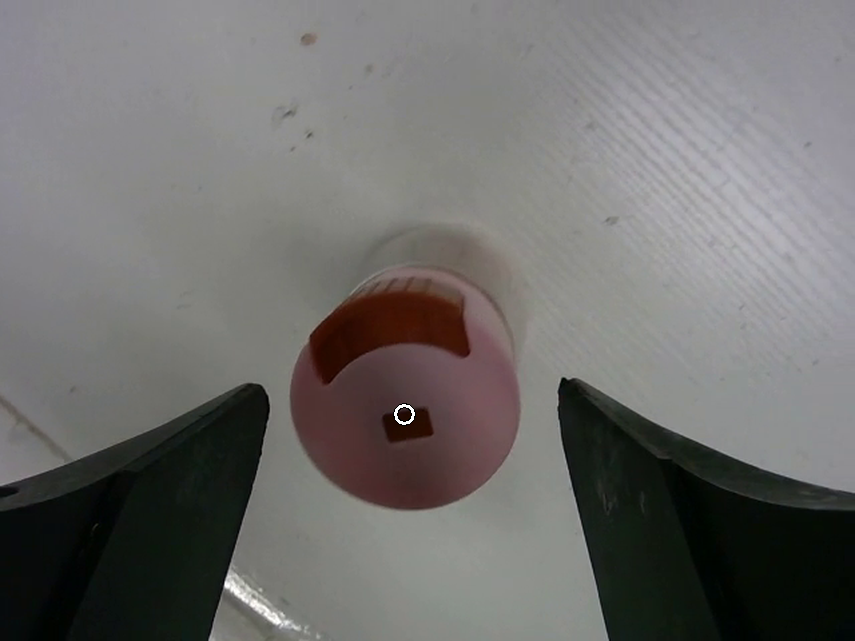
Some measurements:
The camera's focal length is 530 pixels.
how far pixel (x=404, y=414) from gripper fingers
Pixel (x=404, y=414) sits 4.4 centimeters from the gripper's fingertips.
